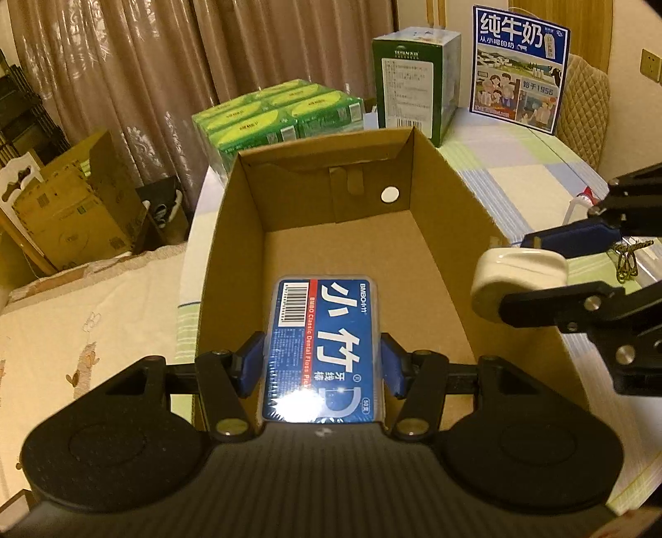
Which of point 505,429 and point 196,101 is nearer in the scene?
point 505,429

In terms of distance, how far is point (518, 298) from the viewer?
0.373 feet

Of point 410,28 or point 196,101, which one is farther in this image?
point 196,101

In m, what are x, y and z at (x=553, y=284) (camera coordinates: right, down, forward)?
(0.101, 0.010, 0.108)

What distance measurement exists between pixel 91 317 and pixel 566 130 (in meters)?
1.528

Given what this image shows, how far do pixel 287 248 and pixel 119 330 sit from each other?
61.0 cm

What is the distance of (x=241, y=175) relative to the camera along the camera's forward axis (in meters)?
0.337

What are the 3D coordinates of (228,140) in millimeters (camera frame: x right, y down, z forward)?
(-147, -187, 434)

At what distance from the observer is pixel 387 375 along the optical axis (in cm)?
11.6

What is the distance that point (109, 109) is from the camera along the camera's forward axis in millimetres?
1150

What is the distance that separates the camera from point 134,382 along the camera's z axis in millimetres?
74

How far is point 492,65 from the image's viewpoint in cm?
52.2

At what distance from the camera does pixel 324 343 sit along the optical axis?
0.449 feet

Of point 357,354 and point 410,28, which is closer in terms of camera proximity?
point 357,354

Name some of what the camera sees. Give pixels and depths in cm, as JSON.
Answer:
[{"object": "table", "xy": [538, 166], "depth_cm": 47.1}]

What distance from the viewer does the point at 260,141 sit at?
442 mm

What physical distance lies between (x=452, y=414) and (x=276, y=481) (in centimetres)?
23.8
